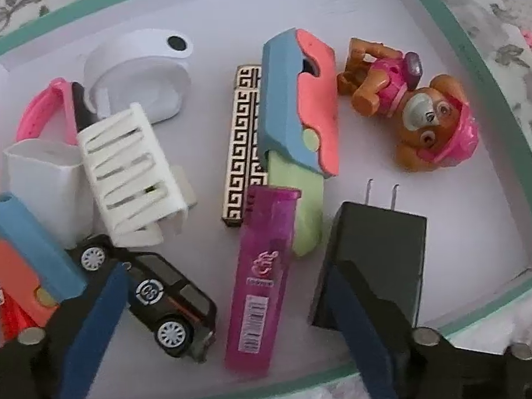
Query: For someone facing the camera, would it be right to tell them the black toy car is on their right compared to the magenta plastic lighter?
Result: yes
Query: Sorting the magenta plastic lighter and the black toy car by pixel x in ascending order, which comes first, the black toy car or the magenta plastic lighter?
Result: the black toy car
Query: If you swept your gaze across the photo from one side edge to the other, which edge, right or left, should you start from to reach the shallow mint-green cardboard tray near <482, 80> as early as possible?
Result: right
